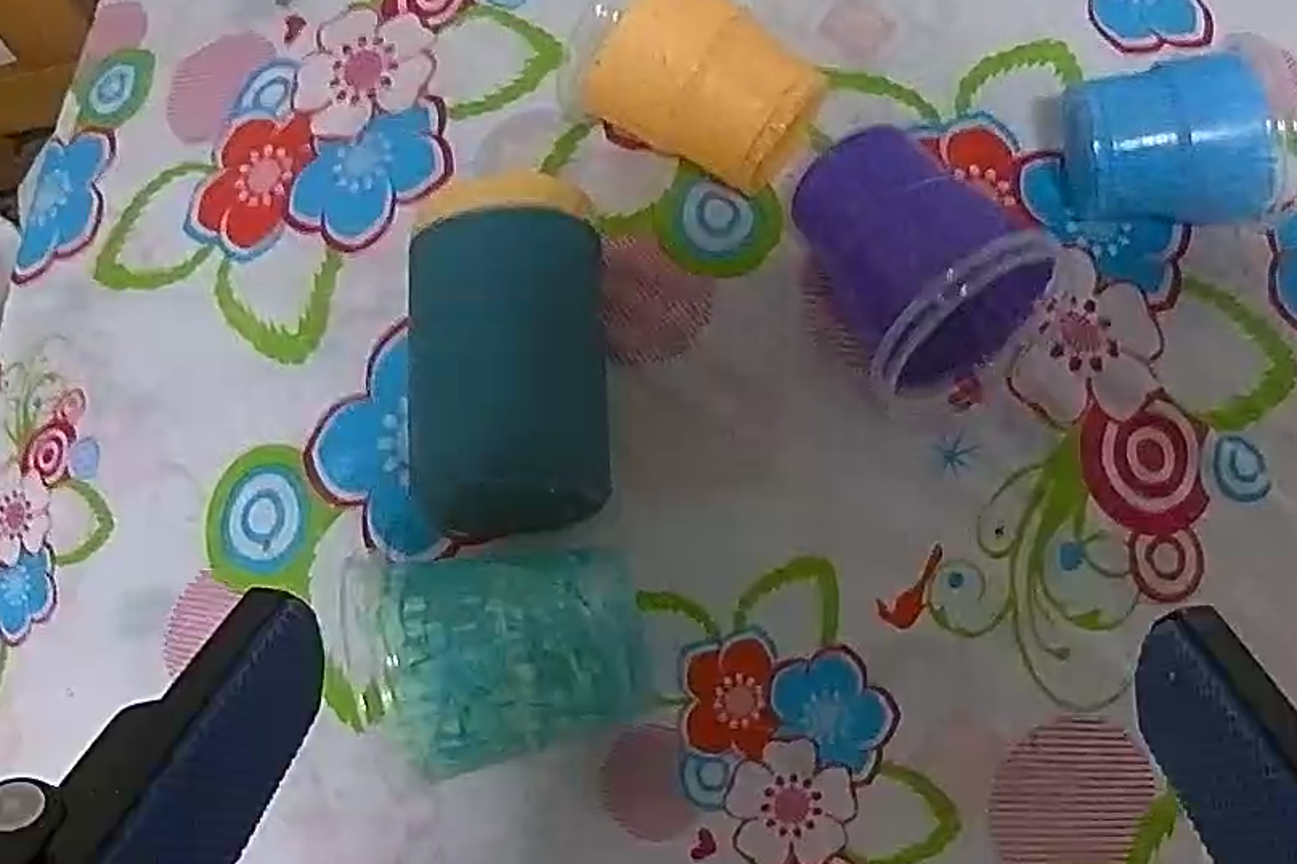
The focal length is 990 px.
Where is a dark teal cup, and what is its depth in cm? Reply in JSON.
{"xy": [509, 362], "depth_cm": 29.6}
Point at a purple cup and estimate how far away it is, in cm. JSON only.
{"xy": [923, 260], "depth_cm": 28.5}
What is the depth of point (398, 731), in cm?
23.9
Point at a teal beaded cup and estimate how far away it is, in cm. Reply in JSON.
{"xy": [498, 654], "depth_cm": 25.0}
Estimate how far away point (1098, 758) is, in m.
0.285
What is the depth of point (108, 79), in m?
0.421
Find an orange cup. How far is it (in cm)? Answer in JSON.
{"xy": [702, 76], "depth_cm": 33.5}
